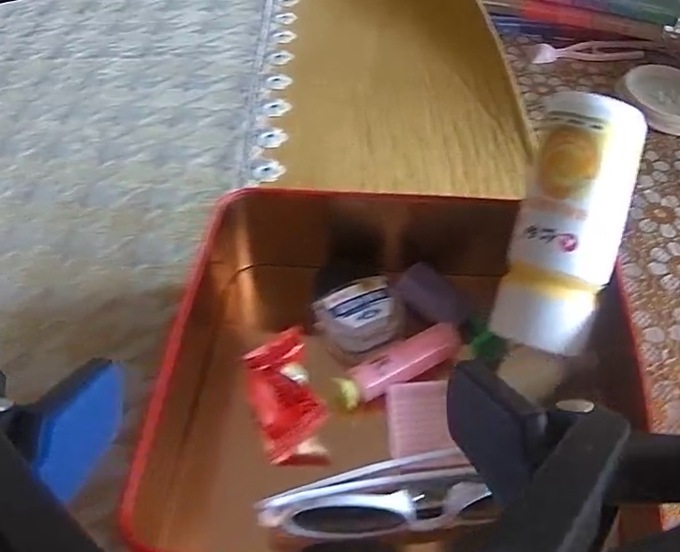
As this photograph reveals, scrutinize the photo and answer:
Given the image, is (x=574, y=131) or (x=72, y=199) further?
(x=72, y=199)

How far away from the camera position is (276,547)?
0.880 ft

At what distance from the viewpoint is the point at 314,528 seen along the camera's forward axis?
9.99 inches

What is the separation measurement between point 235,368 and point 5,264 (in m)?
0.164

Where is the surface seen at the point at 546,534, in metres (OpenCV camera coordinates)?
(0.021, 0.026, 0.066)

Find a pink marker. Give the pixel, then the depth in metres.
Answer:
(403,363), 0.305 metres

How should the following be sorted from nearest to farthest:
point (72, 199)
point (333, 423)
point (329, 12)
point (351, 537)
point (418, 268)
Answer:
point (351, 537), point (333, 423), point (418, 268), point (72, 199), point (329, 12)

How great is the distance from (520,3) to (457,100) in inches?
4.91

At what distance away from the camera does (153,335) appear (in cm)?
34.6

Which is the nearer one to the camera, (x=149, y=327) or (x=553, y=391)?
(x=553, y=391)

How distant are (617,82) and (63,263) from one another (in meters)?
0.403

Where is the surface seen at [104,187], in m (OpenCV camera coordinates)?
(-0.148, -0.054, 0.427)

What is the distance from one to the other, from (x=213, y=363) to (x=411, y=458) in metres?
0.101

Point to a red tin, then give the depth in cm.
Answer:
[170,377], 25.3 cm

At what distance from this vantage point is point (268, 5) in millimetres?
590

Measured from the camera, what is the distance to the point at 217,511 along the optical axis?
280 mm

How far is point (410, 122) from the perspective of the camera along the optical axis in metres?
0.464

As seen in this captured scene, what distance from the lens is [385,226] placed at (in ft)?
1.093

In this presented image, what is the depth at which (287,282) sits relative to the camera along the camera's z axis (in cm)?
35.6

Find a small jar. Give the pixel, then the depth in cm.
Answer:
(360, 310), 32.2 cm

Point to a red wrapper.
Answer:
[289,405]
